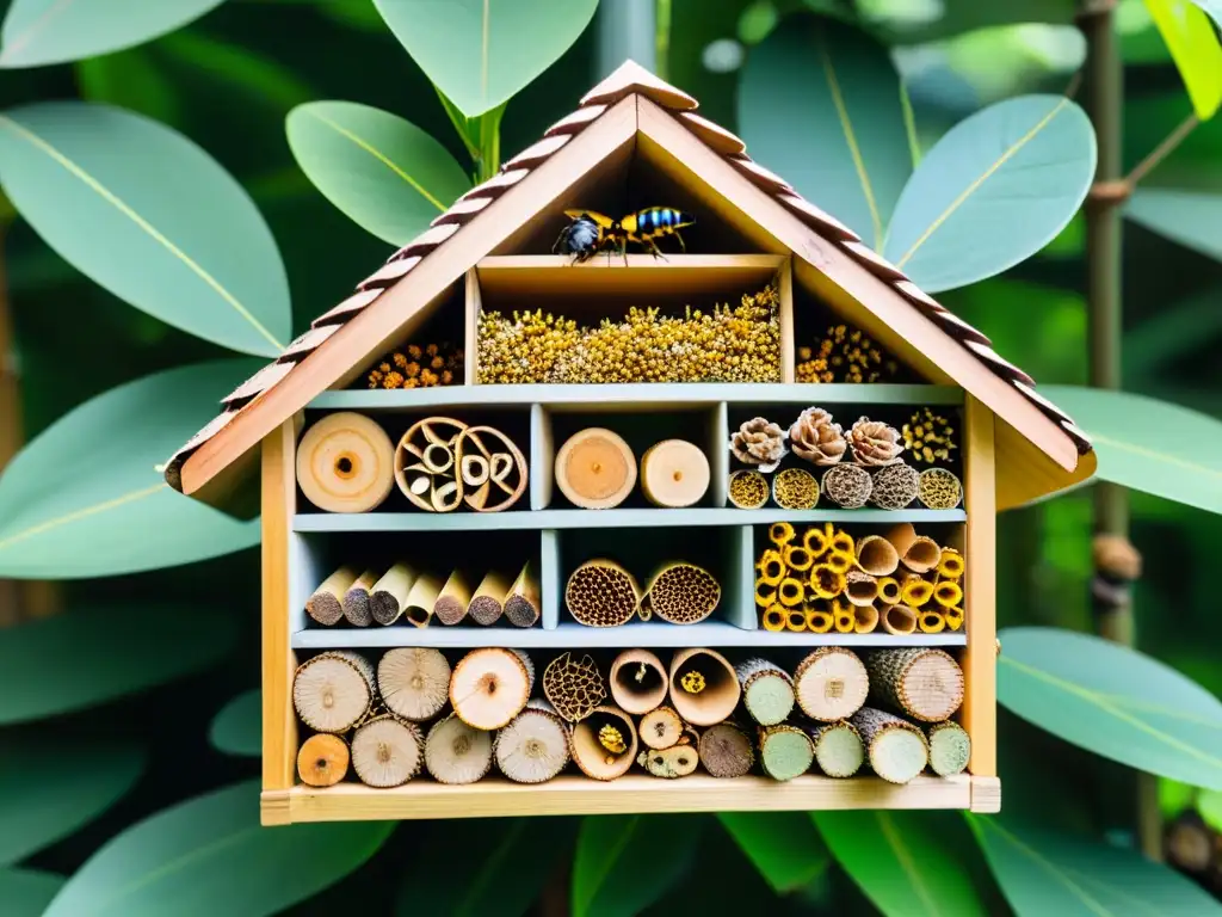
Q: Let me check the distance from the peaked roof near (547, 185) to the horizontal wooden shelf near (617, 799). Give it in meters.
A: approximately 0.258m
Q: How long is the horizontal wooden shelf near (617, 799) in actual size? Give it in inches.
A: approximately 12.2in
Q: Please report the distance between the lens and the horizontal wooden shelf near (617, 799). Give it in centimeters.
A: approximately 35.1cm
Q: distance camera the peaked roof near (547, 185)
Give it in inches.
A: approximately 13.5in
